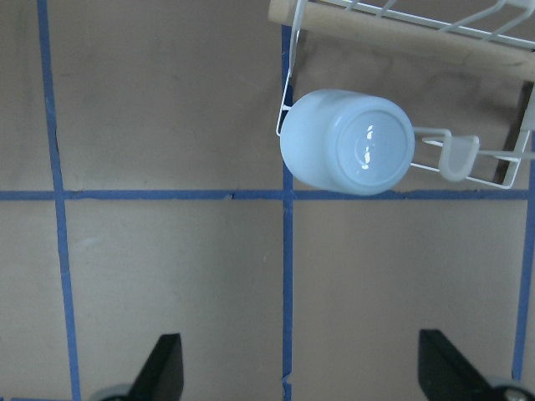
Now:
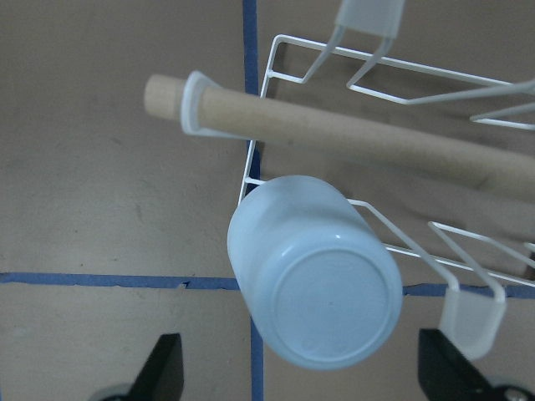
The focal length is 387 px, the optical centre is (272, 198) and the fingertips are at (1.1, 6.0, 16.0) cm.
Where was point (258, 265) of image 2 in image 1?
[324, 128]
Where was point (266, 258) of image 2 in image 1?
[329, 123]
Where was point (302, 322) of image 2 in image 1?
[355, 161]
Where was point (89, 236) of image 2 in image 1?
[151, 158]
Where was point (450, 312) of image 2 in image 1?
[446, 150]
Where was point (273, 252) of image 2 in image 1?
[334, 118]
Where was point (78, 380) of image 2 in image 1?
[140, 280]
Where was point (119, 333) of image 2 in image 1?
[176, 238]
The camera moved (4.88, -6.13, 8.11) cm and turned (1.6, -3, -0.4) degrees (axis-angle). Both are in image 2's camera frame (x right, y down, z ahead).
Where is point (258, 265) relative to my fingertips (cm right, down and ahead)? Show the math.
Same point in image 1: (324, 128)
Lens distortion: small
Corrected for the turn = (324, 128) rotated by (-1.6, 3, 0.4) degrees = (345, 139)
Shift in y = 139 − 265 = -126 px
Pixels from centre = 139 − 198 = -59 px
Depth = (focal length × move down − pixels from centre × move ahead) ÷ shift = (387 × (-6.13) − (-59) × 8.11) ÷ (-126) = (-2372.31 − (-478.49)) ÷ (-126) = -1893.82 ÷ (-126) = 15.0 cm
Right of the camera = (x − centre x) × depth ÷ focal length = (258 − 272) × 15.0 ÷ 387 = -0.5 cm
Down from the camera = (y − centre y) × depth ÷ focal length = (265 − 198) × 15.0 ÷ 387 = 2.6 cm
From the fingertips = (right, down, depth) − fingertips = (-0.5, 2.6, 15.0) − (1.1, 6.0, 16.0) = (-1.6, -3.4, -1.0) cm
Would the fingertips close on that exact spot? no
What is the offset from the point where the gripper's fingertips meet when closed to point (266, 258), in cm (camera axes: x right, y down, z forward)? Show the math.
Same point in image 1: (329, 123)
Lens distortion: small
Corrected for the turn = (329, 123) rotated by (-1.6, 3, 0.4) degrees = (350, 134)
Shift in y = 134 − 258 = -124 px
Pixels from centre = 134 − 198 = -64 px
Depth = (focal length × move down − pixels from centre × move ahead) ÷ shift = (387 × (-6.13) − (-64) × 8.11) ÷ (-124) = (-2372.31 − (-519.04)) ÷ (-124) = -1853.27 ÷ (-124) = 14.9 cm
Right of the camera = (x − centre x) × depth ÷ focal length = (266 − 272) × 14.9 ÷ 387 = -0.2 cm
Down from the camera = (y − centre y) × depth ÷ focal length = (258 − 198) × 14.9 ÷ 387 = 2.3 cm
From the fingertips = (right, down, depth) − fingertips = (-0.2, 2.3, 14.9) − (1.1, 6.0, 16.0) = (-1.3, -3.7, -1.1) cm
Would the fingertips close on that exact spot? no
